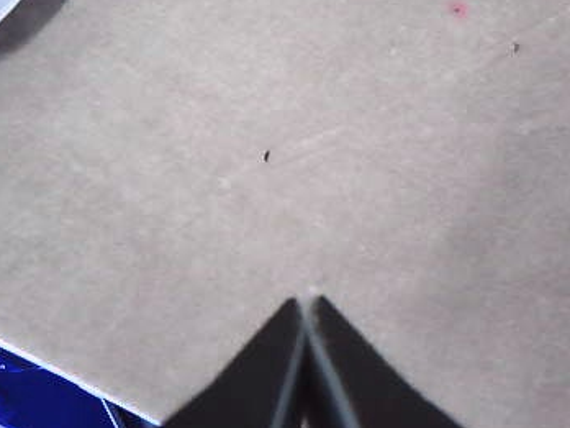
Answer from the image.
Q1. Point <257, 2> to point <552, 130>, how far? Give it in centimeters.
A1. approx. 16.9 centimetres

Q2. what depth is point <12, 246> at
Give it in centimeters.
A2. approx. 33.6 centimetres

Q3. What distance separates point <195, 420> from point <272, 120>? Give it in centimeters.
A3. approx. 28.5 centimetres

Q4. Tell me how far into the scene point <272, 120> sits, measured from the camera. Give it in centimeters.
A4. approx. 36.5 centimetres

